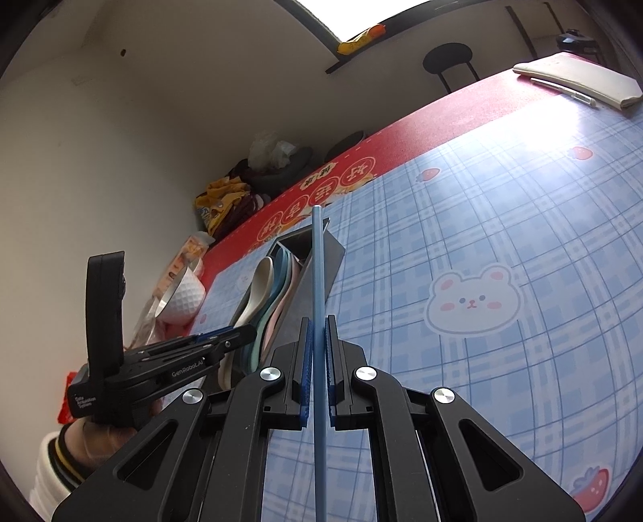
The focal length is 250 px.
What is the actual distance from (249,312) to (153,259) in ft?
2.71

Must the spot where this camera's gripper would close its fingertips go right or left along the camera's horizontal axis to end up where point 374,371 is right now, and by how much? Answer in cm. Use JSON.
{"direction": "right", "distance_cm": 1.9}

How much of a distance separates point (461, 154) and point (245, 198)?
0.82m

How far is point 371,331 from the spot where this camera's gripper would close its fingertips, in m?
0.06

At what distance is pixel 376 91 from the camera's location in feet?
2.96

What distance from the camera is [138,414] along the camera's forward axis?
0.355ft

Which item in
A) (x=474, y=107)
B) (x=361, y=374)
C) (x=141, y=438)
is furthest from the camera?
(x=474, y=107)

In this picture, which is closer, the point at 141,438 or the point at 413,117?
the point at 141,438

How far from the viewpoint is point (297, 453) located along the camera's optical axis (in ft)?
0.47

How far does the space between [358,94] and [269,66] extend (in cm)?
44.8

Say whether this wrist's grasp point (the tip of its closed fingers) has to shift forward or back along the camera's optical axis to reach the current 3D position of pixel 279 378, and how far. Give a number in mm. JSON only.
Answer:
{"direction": "back", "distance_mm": 54}

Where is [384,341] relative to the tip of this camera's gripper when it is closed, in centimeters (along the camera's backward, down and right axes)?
(-3.5, 1.5, 4.7)

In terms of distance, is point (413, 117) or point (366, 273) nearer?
point (366, 273)

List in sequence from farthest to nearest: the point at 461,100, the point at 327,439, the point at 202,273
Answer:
1. the point at 202,273
2. the point at 461,100
3. the point at 327,439

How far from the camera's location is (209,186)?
1.01 m

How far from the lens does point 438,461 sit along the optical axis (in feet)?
0.15

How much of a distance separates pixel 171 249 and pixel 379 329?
3.209 feet

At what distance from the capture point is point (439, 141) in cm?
27.3

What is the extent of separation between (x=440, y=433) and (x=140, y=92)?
1706 millimetres

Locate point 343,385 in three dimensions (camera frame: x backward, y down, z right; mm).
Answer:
(-75, 39, 9)

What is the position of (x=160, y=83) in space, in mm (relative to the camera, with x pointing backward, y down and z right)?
(-921, -1068, -909)

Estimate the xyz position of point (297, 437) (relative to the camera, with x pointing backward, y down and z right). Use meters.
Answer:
(-0.154, 0.127, -0.014)

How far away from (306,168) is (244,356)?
1.08 m

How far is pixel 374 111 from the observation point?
0.97 m

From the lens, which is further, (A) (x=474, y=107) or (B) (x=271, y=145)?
(B) (x=271, y=145)

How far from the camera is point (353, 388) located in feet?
0.24

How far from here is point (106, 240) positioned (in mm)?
675
